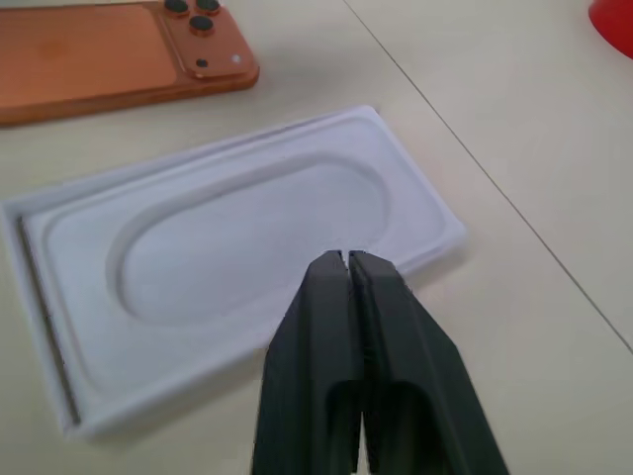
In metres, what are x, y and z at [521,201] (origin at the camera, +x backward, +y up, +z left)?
(-0.225, 0.021, -0.122)

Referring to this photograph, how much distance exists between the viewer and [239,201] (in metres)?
0.185

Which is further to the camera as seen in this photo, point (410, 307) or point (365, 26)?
point (365, 26)

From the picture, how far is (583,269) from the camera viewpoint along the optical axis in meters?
0.211

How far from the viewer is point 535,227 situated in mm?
218

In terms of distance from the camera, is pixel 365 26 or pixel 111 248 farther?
pixel 365 26

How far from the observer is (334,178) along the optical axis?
204mm

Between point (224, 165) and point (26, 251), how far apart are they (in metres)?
0.089

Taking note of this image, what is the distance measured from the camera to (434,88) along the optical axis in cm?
26.2

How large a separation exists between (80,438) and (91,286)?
5.2cm

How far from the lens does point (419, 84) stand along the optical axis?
261 mm

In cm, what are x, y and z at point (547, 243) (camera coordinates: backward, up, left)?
(-21.4, -0.4, -13.1)

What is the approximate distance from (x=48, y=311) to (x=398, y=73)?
240 mm

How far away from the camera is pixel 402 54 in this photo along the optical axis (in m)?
0.274

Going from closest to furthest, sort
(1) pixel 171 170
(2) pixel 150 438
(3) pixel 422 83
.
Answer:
(2) pixel 150 438, (1) pixel 171 170, (3) pixel 422 83

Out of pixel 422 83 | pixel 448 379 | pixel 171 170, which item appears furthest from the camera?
pixel 422 83

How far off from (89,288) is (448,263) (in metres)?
0.158

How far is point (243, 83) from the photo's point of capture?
0.734 ft

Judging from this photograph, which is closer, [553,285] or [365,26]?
[553,285]

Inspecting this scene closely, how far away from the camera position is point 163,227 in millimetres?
170

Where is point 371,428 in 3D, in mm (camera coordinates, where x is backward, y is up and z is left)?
(-63, -31, -10)

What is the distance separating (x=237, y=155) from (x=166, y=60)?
79 mm

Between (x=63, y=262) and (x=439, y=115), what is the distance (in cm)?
22.1
